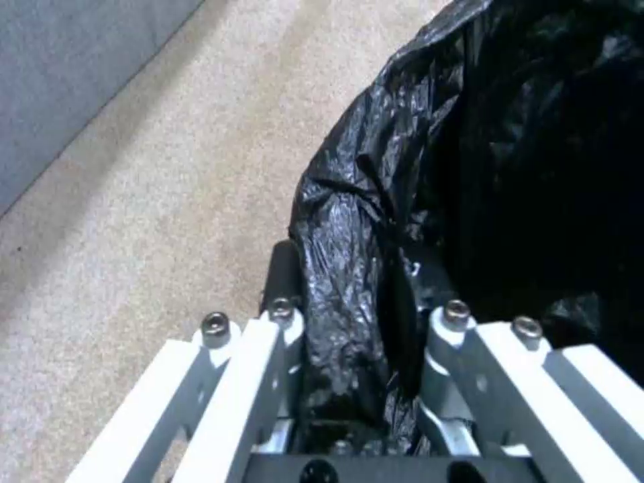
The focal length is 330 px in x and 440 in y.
From the camera's point of view, how much farther is the point at x=77, y=223 than the trash bin at x=362, y=235? Tell me briefly.

About 9.2 inches further away.

Is the point at x=412, y=99 less than 10 inches from the camera? Reply YES or NO.

YES

Can you tell how far the point at x=113, y=155 is from the camera? Tell me briefly.

Looks like 15.2 inches.

Has the point at x=39, y=376 got more than 20 inches of space between it and the camera? Reply YES or NO.

NO

how far away is the point at x=35, y=288 from the camera in this shot
Tell me briefly.

I'd say 13.0 inches.

Depth reading at the point at x=278, y=223? Tell me briefly.

Approximately 14.4 inches.

From where this photo was taken, how far away is the point at x=202, y=221? Tell me briefly.

Maybe 14.3 inches.

